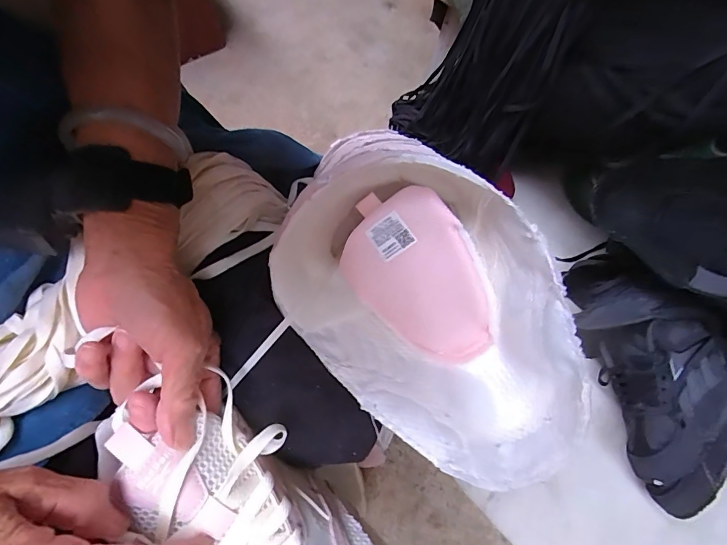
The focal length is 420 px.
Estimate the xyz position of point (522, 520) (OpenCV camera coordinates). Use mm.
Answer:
(213, 333, 557)

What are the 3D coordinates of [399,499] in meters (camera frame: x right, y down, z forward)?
(0.049, 0.311, 0.567)

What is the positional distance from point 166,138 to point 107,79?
0.139 ft

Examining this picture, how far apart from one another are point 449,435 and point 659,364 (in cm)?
43.1

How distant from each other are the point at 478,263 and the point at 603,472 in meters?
0.51

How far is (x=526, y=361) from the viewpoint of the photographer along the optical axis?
234mm

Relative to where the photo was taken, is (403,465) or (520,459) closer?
(520,459)

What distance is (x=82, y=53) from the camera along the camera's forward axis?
23.4 cm

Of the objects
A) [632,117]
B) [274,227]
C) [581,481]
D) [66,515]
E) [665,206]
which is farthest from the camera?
[581,481]

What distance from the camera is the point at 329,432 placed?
0.28 m

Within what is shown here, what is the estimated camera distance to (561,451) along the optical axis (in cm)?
21.7

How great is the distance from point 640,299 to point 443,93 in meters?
0.42

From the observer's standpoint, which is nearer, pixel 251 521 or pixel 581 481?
pixel 251 521

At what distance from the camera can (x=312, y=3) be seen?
3.052ft

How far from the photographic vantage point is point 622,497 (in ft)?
1.88

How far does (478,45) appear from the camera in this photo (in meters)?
0.60

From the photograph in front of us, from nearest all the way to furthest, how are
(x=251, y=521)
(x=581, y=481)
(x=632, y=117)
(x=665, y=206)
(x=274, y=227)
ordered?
(x=251, y=521)
(x=274, y=227)
(x=632, y=117)
(x=665, y=206)
(x=581, y=481)

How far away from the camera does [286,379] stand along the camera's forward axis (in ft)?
0.89

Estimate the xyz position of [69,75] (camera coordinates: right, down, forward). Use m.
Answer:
(-0.168, -0.112, 0.237)

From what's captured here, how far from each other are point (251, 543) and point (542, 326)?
0.638 feet

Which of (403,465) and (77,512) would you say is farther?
(403,465)

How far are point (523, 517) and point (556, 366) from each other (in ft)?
1.50

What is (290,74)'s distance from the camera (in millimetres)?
897
